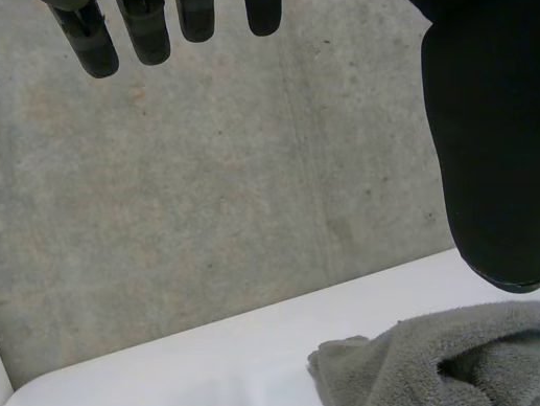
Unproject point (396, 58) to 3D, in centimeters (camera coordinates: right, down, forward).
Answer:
(22.4, -25.7, 71.1)

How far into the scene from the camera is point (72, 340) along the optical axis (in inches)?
27.51

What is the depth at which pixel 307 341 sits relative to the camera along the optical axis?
599mm

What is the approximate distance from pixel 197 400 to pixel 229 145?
0.38m

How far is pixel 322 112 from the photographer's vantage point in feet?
2.32

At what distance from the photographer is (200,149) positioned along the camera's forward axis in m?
0.68

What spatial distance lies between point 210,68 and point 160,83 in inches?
3.28

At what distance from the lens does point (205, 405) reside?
51.6 cm

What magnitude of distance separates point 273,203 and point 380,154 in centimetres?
21.5

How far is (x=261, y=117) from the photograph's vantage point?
689 millimetres

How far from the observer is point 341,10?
0.68m

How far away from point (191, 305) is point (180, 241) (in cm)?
11.6

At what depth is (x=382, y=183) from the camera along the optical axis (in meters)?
0.75

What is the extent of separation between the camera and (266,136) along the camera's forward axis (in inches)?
27.43

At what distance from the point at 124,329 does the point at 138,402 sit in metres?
0.18

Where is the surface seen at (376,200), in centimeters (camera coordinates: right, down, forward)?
(19.6, -0.5, 75.1)

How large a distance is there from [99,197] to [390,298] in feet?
1.63

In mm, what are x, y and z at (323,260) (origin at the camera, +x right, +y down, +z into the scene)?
(98, 104, 753)
